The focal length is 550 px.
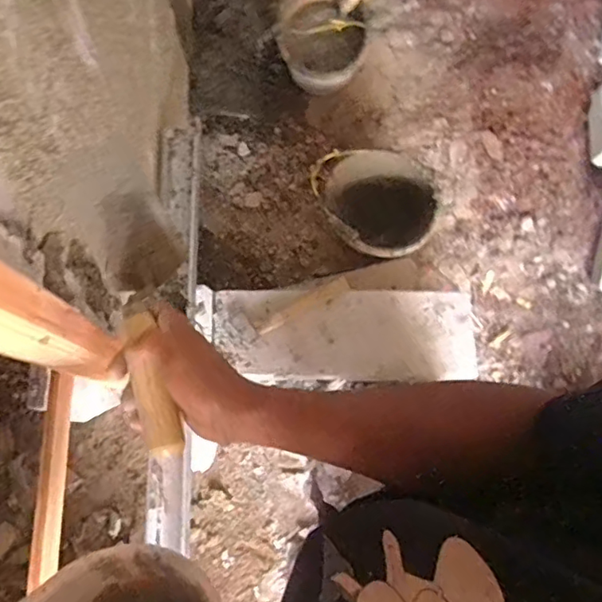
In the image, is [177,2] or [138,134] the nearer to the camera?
[138,134]

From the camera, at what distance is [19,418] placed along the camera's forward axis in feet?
4.361

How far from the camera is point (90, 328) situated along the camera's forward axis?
71.1 centimetres

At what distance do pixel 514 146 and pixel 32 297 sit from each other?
1270 mm

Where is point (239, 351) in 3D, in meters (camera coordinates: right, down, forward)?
(-0.137, 0.109, 1.229)

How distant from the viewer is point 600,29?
135.2 cm

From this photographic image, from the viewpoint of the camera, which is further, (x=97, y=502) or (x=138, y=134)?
(x=97, y=502)

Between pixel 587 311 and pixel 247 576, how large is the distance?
3.436 ft

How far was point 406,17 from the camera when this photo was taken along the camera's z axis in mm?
1533

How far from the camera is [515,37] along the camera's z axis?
145.7 centimetres

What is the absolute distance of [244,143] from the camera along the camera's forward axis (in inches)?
58.81

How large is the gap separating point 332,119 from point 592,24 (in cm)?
70.3

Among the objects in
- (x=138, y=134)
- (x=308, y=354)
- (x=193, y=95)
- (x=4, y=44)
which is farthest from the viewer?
(x=193, y=95)

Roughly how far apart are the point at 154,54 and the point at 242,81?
409 millimetres

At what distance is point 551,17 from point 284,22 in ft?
2.342

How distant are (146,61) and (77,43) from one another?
375 millimetres

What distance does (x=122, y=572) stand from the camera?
0.669 metres

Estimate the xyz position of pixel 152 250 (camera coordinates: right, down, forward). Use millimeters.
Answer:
(-141, -49, 522)

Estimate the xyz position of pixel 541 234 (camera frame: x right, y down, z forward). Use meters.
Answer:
(0.634, -0.178, 1.430)

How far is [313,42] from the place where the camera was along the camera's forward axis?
1359 mm

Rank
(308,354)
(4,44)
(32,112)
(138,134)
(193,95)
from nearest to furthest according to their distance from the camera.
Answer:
(4,44), (32,112), (138,134), (308,354), (193,95)

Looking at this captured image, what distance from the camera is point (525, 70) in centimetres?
139.2
